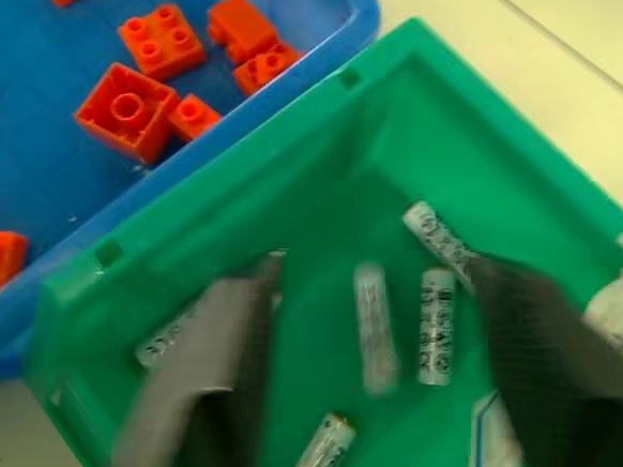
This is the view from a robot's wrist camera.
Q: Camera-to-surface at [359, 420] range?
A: 17.0 cm
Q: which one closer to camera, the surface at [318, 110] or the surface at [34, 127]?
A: the surface at [318, 110]
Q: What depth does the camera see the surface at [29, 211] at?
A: 19.3 cm
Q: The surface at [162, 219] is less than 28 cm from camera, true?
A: yes
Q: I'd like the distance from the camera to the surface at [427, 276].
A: 18.0 cm
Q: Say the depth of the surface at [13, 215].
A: 19.2 cm
